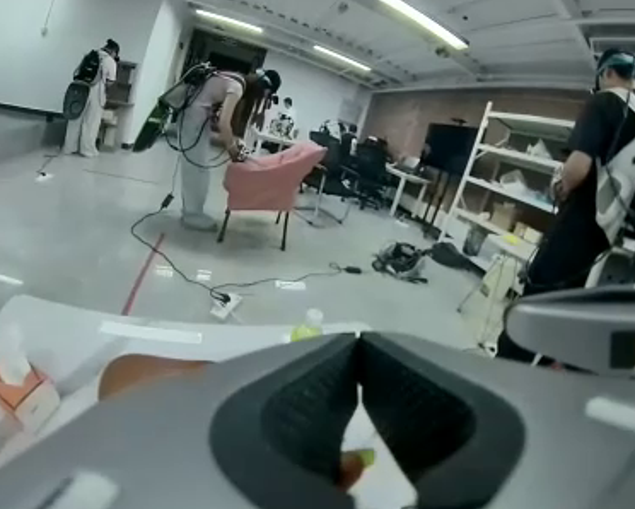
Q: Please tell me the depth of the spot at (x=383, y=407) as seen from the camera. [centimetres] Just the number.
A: 10
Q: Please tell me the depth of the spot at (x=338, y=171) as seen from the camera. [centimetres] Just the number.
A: 286
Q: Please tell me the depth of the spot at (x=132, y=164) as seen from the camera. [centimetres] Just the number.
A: 282
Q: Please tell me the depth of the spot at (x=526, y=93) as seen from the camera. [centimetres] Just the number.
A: 232
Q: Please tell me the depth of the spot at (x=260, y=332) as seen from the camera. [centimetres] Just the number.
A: 69
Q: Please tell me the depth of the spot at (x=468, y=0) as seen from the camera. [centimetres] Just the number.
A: 157
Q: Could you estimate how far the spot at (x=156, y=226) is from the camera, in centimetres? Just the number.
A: 182
